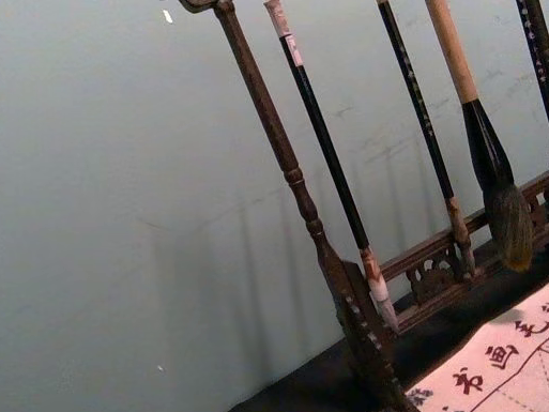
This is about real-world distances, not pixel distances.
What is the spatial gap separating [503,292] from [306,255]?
0.17 metres

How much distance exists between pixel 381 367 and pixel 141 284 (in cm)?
22.2

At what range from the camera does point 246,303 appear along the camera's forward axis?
396mm

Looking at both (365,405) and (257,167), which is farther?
(257,167)

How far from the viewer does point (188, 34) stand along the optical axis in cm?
34.2

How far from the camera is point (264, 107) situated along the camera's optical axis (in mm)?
225

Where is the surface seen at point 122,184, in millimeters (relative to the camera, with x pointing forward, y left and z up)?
(348, 125, 18)

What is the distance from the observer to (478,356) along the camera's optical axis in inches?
9.94

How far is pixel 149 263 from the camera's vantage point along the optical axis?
36.8 centimetres

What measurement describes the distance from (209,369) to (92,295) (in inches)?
4.95

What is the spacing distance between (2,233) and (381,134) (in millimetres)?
338

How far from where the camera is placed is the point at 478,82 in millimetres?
427

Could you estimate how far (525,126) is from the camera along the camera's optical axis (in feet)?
1.49

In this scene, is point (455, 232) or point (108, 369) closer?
point (455, 232)

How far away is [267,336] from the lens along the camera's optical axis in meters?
0.40

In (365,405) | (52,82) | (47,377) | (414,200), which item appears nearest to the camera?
(365,405)

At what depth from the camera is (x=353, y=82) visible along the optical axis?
391mm

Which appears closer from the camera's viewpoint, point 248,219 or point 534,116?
point 248,219

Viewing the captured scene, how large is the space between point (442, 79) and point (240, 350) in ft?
1.08

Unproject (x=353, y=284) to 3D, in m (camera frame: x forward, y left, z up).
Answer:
(0.245, -0.046, -0.045)

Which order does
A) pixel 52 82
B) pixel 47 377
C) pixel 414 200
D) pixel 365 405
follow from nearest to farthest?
pixel 365 405 → pixel 52 82 → pixel 47 377 → pixel 414 200

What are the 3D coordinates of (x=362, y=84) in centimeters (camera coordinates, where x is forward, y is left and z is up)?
(39.3, -8.2, 11.5)

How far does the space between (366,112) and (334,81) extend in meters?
0.04
